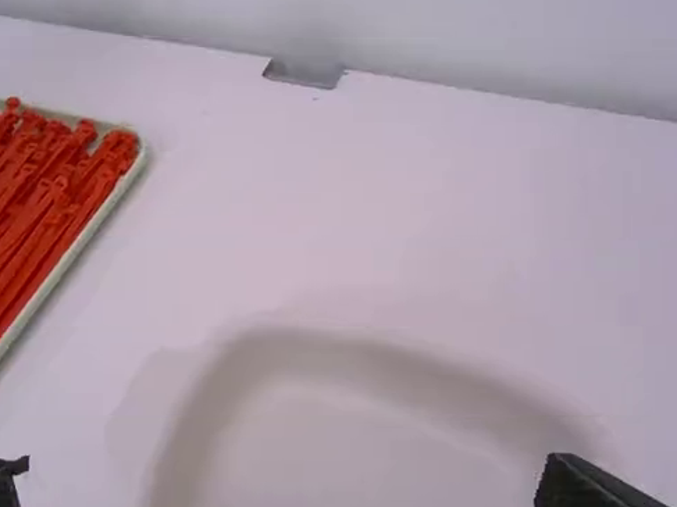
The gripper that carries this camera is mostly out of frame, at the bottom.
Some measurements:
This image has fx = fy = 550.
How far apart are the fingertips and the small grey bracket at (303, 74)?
Around 43.4 centimeters
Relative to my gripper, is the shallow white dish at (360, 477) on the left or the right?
Right
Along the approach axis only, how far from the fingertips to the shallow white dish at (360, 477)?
Around 12.6 centimeters
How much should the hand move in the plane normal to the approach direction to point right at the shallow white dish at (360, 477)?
Right: 3.8 centimeters; down: 12.3 centimeters
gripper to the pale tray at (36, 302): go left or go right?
Left
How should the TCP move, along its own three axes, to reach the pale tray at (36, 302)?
Left: 14.6 centimeters; down: 7.6 centimeters; forward: 21.7 centimeters
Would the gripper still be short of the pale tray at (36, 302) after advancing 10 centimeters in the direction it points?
Yes
